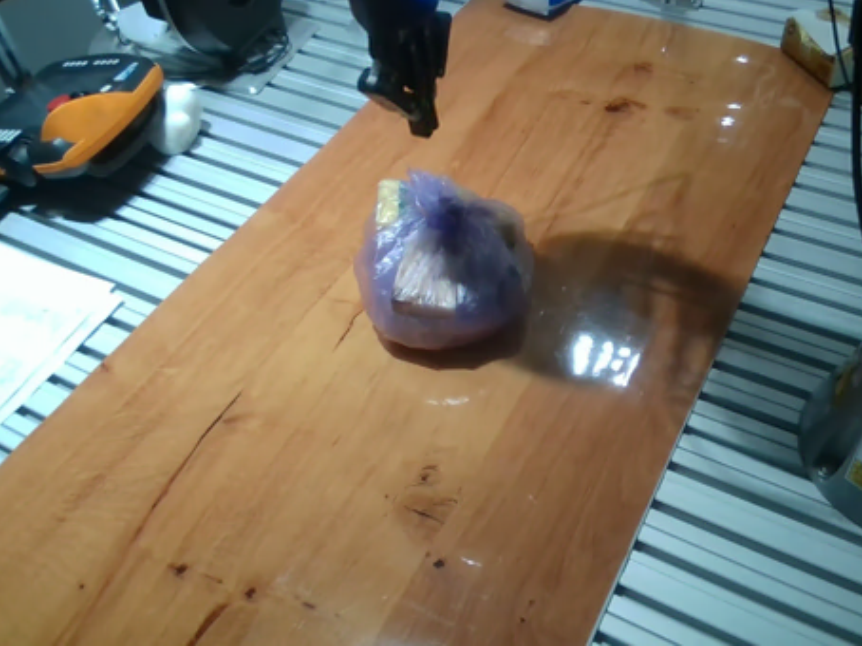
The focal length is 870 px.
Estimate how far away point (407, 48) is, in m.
0.751
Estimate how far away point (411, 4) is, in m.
0.711
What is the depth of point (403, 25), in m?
0.721
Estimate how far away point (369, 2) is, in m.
0.708
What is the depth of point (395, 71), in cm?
76.1
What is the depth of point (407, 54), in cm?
75.5
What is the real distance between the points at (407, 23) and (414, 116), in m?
0.104
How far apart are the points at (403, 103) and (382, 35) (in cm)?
6.5
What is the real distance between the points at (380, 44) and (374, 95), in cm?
4.5
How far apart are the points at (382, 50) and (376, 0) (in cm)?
4.5
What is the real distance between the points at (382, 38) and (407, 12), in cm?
3.2
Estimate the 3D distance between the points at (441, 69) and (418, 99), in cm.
4.6
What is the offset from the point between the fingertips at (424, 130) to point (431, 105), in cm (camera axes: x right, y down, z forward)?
0.9, -2.0, -1.5
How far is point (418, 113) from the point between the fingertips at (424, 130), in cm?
3.5
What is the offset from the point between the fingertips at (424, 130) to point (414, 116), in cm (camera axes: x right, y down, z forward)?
-0.4, -0.5, -3.6
